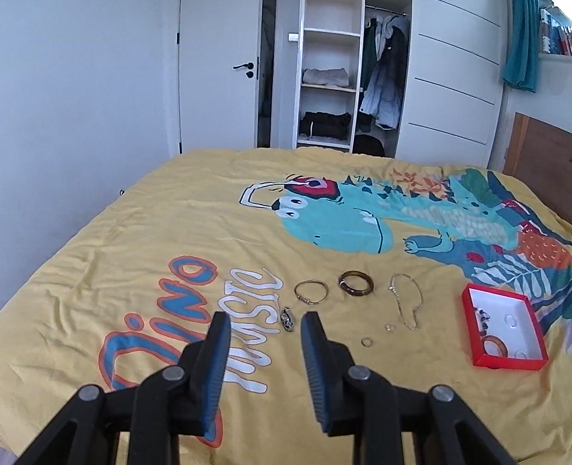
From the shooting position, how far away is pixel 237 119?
1.974 metres

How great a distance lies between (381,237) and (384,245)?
3.9cm

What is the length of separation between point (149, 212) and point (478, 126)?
1971mm

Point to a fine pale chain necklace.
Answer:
(406, 301)

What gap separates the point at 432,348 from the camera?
0.451 metres

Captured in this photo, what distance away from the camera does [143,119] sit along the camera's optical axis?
1.884 metres

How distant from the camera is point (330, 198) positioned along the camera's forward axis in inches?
37.15

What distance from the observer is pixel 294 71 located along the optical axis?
1.563 meters

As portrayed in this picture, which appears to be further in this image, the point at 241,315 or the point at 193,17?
the point at 193,17

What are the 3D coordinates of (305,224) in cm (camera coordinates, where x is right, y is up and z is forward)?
(5.4, 2.1, 78.9)

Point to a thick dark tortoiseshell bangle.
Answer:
(356, 283)

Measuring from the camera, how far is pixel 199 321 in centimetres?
46.0

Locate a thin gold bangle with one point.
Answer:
(311,291)

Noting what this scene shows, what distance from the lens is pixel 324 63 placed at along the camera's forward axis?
188.9cm

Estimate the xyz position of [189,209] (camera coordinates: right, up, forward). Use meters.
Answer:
(-0.288, 0.070, 0.817)

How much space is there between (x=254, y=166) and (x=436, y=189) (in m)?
0.799

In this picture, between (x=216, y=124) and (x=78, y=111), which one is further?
(x=216, y=124)

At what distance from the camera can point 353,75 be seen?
64.40 inches

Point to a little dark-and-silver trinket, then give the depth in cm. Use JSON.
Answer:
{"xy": [287, 320], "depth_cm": 49.4}

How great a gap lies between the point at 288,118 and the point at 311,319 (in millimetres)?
1780

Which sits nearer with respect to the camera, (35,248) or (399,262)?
(399,262)
